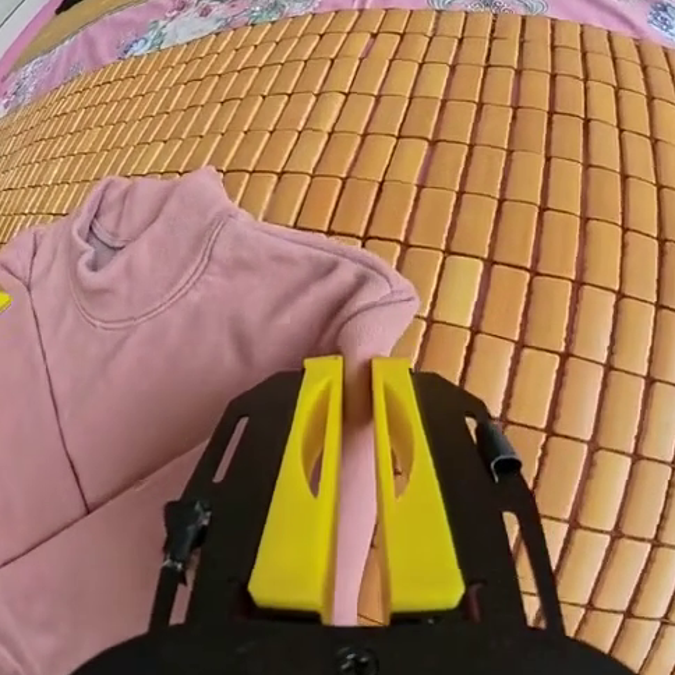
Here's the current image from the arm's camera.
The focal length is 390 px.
> For this photo, is the surface at (x=381, y=134) or the surface at (x=52, y=89) closer to the camera?
[A] the surface at (x=381, y=134)
[B] the surface at (x=52, y=89)
[A] the surface at (x=381, y=134)
> Would you say the surface at (x=585, y=594) is behind the surface at (x=357, y=229), depth-wise, from the camera's view?
[A] Yes
[B] No
[B] No
> How far is the surface at (x=453, y=78) located from the surface at (x=672, y=399)?
[A] 24.2 centimetres
[B] 49.5 centimetres
[C] 11.8 centimetres
[D] 101.2 centimetres
[A] 24.2 centimetres
> What is the depth value of the surface at (x=484, y=208)?
[A] 20.2 centimetres
[B] 14.2 centimetres
[A] 20.2 centimetres
> So which is further, the surface at (x=672, y=399) or the surface at (x=453, y=78)?
[A] the surface at (x=672, y=399)
[B] the surface at (x=453, y=78)
[B] the surface at (x=453, y=78)
> Any idea how far the surface at (x=52, y=89) is from the surface at (x=381, y=134)?
[A] 39.9 centimetres
[B] 25.1 centimetres
[C] 100.8 centimetres
[D] 63.4 centimetres
[D] 63.4 centimetres
